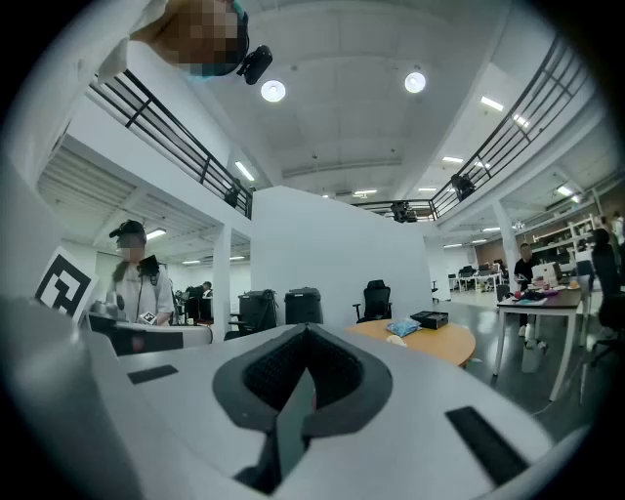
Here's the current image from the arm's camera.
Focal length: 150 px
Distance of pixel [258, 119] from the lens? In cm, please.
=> I'd estimate 328.9 centimetres.
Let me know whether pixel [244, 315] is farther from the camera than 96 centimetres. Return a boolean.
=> true
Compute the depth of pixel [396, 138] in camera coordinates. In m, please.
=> 3.987 metres.
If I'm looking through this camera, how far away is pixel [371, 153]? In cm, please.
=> 479.8 centimetres, roughly.
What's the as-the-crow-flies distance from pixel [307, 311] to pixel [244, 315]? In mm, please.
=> approx 993 millimetres
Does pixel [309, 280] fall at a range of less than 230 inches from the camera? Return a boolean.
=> true
